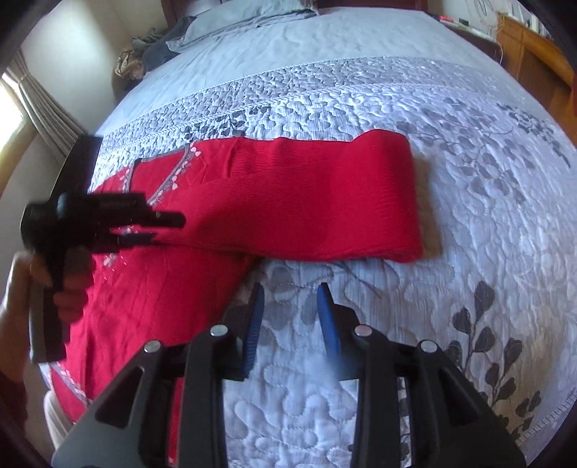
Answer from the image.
Relative to the camera, the spot at pixel <240, 52> is deeper than the spot at pixel <283, 104> by 9.1 inches.
From the viewpoint, the spot at pixel <242, 163> is farther than the spot at pixel <439, 211> by approximately 4.0 inches.
In this image, the depth of the spot at pixel <109, 198> is roughly 5.2 inches.
Between the spot at pixel <176, 300> and the spot at pixel <453, 310>, the one closer to the camera is the spot at pixel <453, 310>.
Going straight from the spot at pixel <242, 163> to the spot at pixel <240, 52> covers 24.5 inches.
